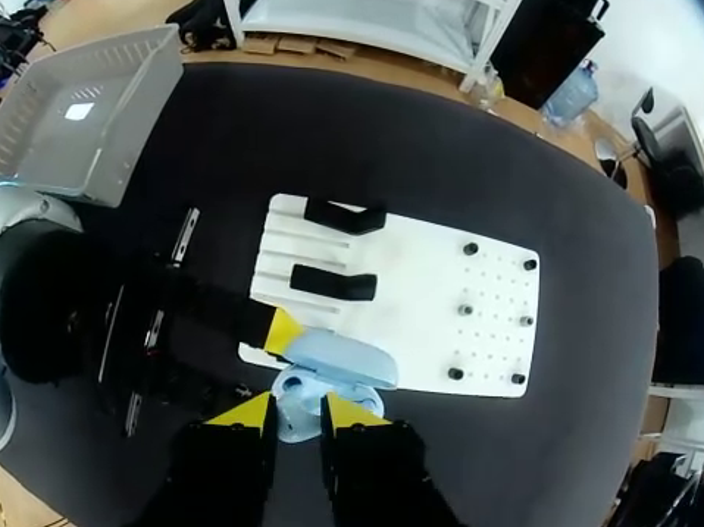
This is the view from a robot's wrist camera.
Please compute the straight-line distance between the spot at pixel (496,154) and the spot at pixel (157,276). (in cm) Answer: About 37.1 cm, straight-line.
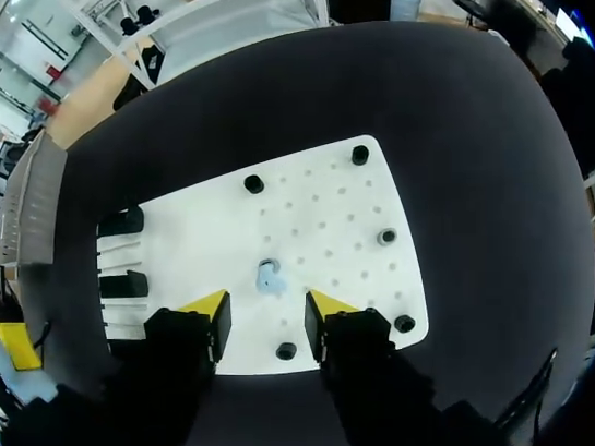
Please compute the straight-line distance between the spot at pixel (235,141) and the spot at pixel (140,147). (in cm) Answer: About 12.7 cm, straight-line.
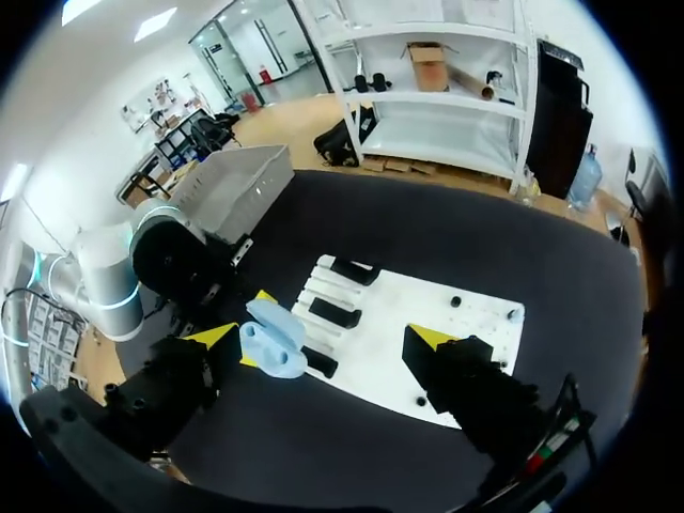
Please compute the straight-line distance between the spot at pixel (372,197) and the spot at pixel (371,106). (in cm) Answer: About 175.6 cm, straight-line.
